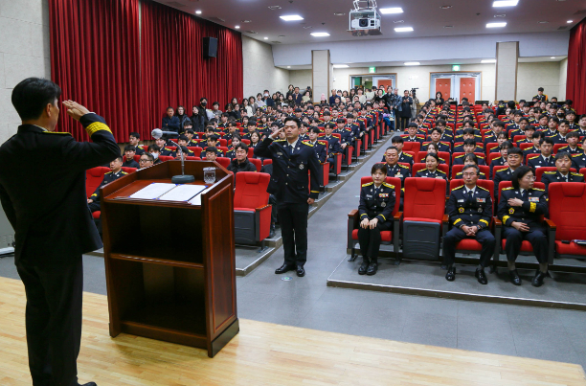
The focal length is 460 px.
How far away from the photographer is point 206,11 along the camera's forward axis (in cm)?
1124

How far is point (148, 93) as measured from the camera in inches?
393

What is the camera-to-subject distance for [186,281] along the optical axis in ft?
8.93

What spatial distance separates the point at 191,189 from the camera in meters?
2.43

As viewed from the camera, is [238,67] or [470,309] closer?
[470,309]

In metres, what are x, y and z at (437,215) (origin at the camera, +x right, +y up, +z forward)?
(1.37, -0.21, 4.36)

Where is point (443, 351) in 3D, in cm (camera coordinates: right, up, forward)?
(83, -87, 254)

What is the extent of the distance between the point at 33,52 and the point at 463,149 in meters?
6.73

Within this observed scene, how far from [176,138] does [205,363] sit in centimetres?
746

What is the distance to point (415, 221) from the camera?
418cm

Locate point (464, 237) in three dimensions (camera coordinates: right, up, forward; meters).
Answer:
(1.49, -0.38, 3.99)

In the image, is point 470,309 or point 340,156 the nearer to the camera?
point 470,309

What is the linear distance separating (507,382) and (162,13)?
10.4 meters

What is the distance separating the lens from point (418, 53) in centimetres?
1626

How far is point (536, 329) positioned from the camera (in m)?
3.11

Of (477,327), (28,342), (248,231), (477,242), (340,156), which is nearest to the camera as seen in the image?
(28,342)

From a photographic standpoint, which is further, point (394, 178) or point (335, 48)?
point (335, 48)

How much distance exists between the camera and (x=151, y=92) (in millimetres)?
10118

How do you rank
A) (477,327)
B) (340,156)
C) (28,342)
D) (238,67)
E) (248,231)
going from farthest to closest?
(238,67) → (340,156) → (248,231) → (477,327) → (28,342)

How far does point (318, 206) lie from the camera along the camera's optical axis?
250 inches

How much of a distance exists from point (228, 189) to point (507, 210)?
2.85 meters

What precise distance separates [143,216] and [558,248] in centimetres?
336

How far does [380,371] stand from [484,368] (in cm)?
53
